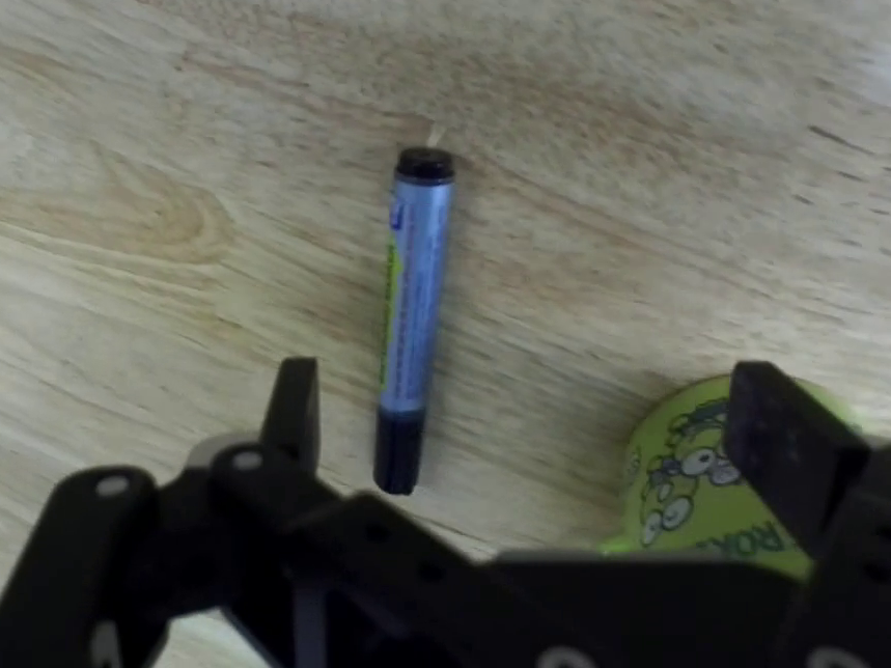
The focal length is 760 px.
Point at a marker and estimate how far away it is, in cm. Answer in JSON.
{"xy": [424, 173], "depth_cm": 23.1}
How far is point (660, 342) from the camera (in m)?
0.252
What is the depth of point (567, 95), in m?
0.224
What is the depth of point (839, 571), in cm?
8.5
